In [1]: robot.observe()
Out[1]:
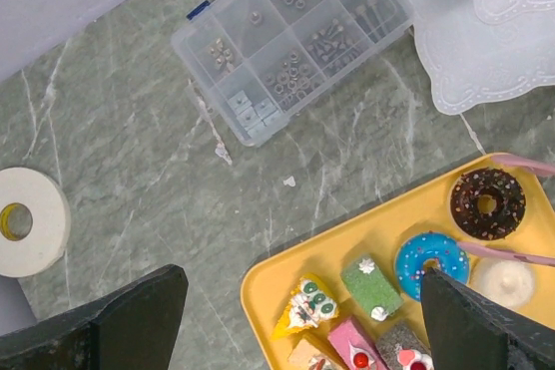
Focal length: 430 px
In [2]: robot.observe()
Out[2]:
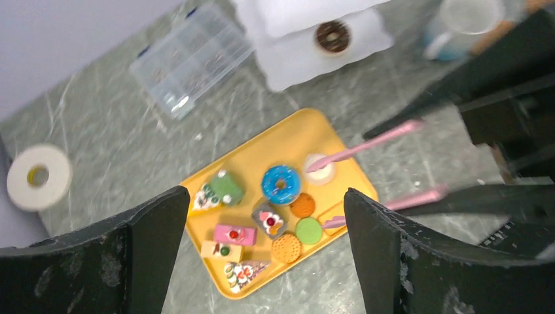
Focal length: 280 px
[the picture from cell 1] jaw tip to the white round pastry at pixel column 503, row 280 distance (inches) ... 11.6
